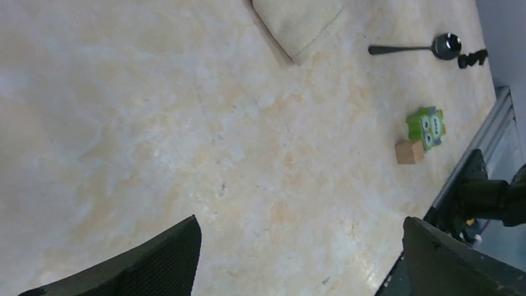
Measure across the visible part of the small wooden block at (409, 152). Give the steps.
True size ≈ 3.4 cm
Opposite edges: (396, 152), (423, 152)
Size in the image = 423 − 396 = 27 px
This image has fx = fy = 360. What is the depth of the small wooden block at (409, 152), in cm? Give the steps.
Distance from the camera = focal length × true size ÷ size in the image = 360 × 3.4 ÷ 27 = 45.3 cm
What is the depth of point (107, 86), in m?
0.226
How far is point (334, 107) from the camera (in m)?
0.375
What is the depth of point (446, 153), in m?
0.555
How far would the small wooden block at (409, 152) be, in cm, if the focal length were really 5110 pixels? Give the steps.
Distance from the camera = focal length × true size ÷ size in the image = 5110 × 3.4 ÷ 27 = 643.5 cm
